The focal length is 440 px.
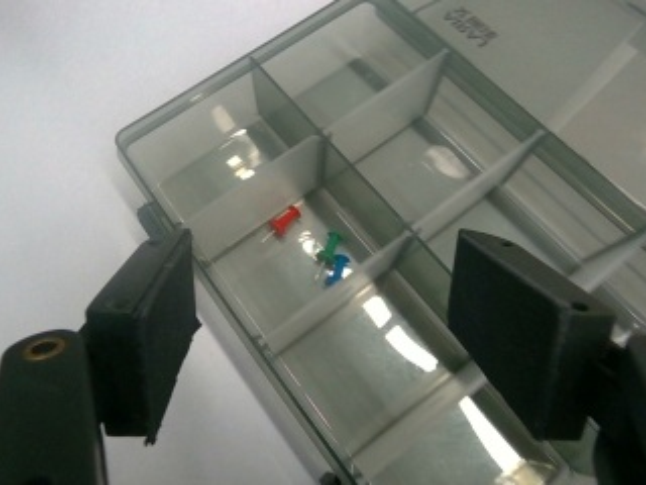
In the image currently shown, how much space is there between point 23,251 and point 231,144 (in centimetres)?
10.6

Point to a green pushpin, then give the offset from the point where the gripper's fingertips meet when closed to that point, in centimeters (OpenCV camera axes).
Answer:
[330, 245], offset (0.4, -0.5, 7.3)

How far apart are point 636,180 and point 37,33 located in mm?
310

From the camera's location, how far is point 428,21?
22.5 cm

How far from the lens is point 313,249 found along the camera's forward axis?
189mm

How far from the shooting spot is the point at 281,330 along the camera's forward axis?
13.7cm

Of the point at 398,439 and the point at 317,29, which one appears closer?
the point at 398,439

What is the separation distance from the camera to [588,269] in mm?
172

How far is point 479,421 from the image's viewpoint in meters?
0.168

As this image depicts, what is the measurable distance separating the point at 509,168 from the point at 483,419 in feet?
0.313

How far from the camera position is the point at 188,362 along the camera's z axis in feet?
0.563

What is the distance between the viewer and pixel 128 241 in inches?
7.41

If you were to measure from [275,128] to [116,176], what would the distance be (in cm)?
7.9

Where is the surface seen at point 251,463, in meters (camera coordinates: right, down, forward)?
(-0.027, 0.082, 0.160)

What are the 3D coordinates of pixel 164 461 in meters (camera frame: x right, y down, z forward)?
(-0.059, 0.082, 0.159)

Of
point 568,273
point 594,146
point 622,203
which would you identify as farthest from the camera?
point 594,146

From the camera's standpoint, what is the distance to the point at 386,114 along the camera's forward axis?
0.184 metres

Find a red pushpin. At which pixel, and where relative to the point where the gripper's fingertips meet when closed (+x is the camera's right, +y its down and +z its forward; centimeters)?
(285, 219), offset (-1.4, -1.6, 7.5)
